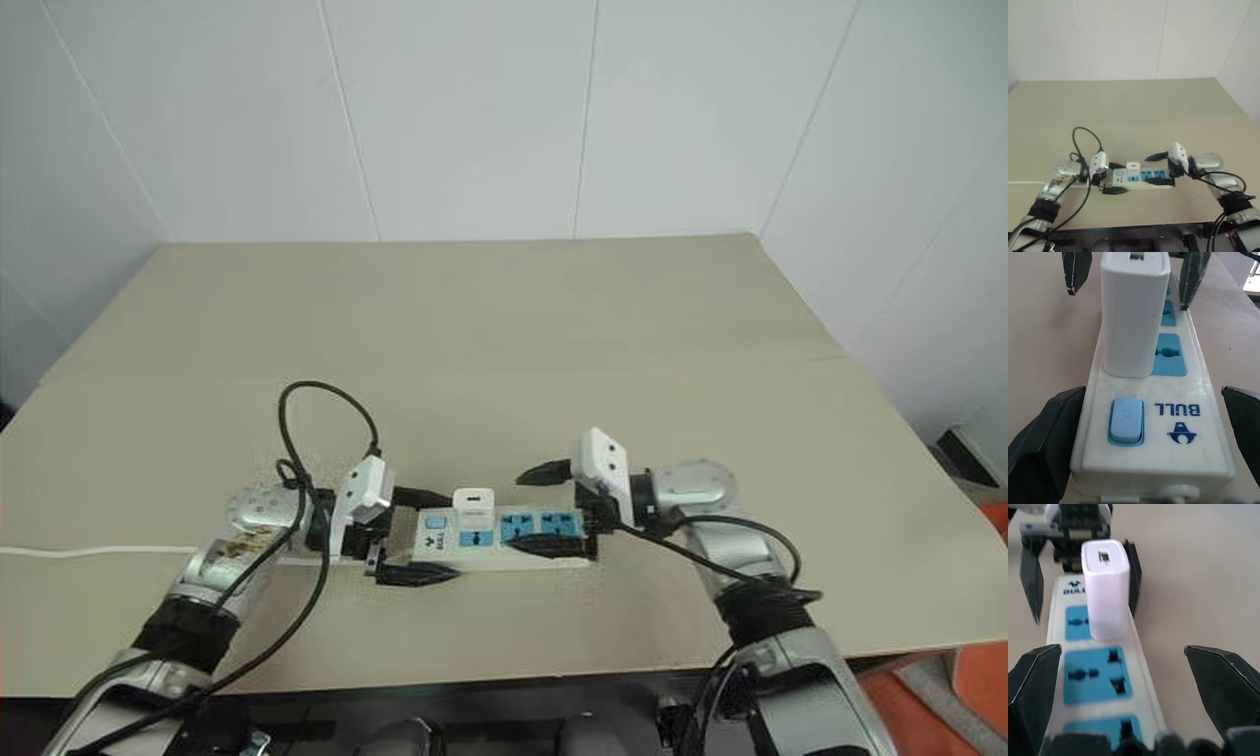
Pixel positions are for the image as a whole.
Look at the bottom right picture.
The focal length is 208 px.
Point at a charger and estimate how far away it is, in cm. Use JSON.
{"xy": [1104, 587], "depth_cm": 10.7}
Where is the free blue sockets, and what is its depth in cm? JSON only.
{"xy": [1093, 677], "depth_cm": 11.4}
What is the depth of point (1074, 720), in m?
0.095
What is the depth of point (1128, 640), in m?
0.131
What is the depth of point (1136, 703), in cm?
10.4
